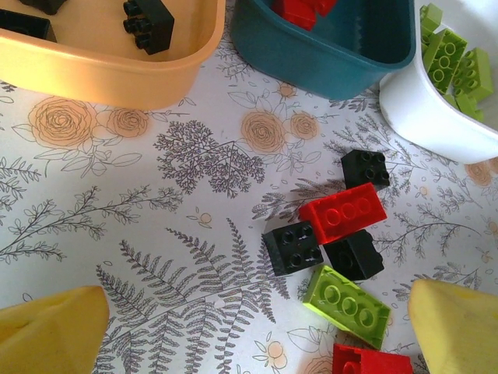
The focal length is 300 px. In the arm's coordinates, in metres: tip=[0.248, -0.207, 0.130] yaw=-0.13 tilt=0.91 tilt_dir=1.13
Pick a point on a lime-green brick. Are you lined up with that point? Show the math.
Lime-green brick: pixel (332, 296)
Where the gripper would land if lowered straight down: (192, 307)
Offset right in the picture ≈ 0.100 m
Offset up in the picture ≈ 0.007 m
Picture right, in the arm's axes = (cos(yaw), sin(yaw)) = (cos(-0.13), sin(-0.13)) = (0.992, -0.130)
Picture up, in the arm's axes = (-sin(yaw), cos(yaw)) = (0.130, 0.992)
Move = offset right * picture right + offset up * picture up = 0.100 * (0.992, -0.130) + 0.007 * (0.130, 0.992) = (0.100, -0.006) m
Target = tip + move = (0.248, -0.207) + (0.100, -0.006) = (0.348, -0.213) m
Length of the move = sqrt(0.100^2 + (-0.006)^2) = 0.100 m
Lined up (within 0.02 m)? 0.100 >= 0.02, so no
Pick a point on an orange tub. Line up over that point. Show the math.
Orange tub: pixel (96, 64)
Where the gripper would land if lowered straight down: (192, 307)
Offset right in the picture ≈ -0.070 m
Offset up in the picture ≈ 0.117 m
Picture right, in the arm's axes = (cos(yaw), sin(yaw)) = (cos(-0.13), sin(-0.13)) = (0.992, -0.130)
Picture up, in the arm's axes = (-sin(yaw), cos(yaw)) = (0.130, 0.992)
Move = offset right * picture right + offset up * picture up = -0.070 * (0.992, -0.130) + 0.117 * (0.130, 0.992) = (-0.054, 0.125) m
Target = tip + move = (0.248, -0.207) + (-0.054, 0.125) = (0.194, -0.082) m
Length of the move = sqrt((-0.054)^2 + 0.125^2) = 0.136 m
Already lined up (within 0.02 m)? 0.136 >= 0.02, so no
